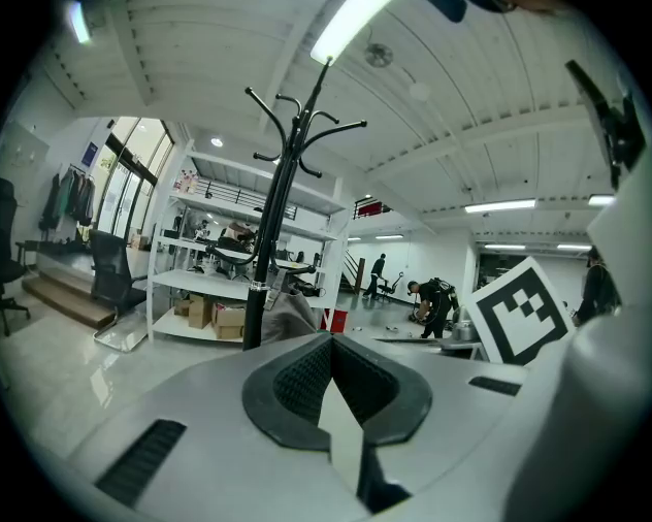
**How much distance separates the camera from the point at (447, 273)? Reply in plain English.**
11.7 feet or so.

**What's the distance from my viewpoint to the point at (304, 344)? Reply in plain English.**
Approximately 0.3 feet.

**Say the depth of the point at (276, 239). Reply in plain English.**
1.2 feet, roughly.

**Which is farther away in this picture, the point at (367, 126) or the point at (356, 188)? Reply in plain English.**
Probably the point at (356, 188).

